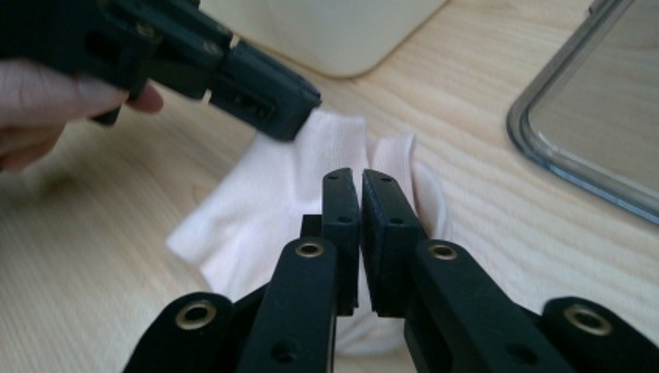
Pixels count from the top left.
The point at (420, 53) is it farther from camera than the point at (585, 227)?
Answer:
Yes
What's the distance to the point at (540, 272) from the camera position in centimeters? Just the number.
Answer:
12.8
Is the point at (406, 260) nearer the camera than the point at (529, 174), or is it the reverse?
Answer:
point at (406, 260)
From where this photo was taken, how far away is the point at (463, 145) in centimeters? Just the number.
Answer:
16.4
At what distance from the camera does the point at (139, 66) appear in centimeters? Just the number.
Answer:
9.9
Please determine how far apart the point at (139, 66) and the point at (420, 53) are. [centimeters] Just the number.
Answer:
16.0
